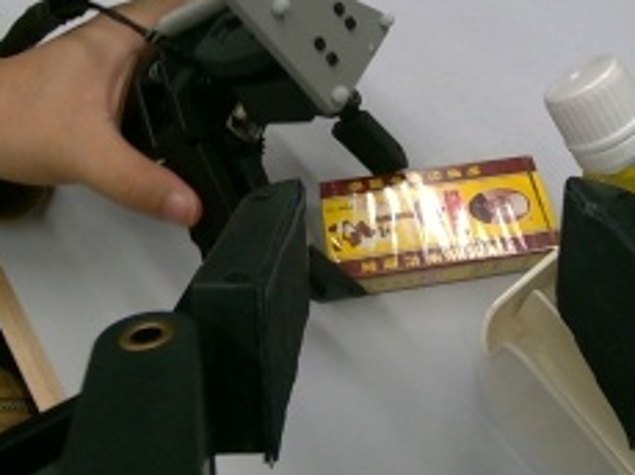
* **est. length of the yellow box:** 11.8 centimetres
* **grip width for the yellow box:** 6.2 centimetres
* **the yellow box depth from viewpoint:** 31.3 centimetres
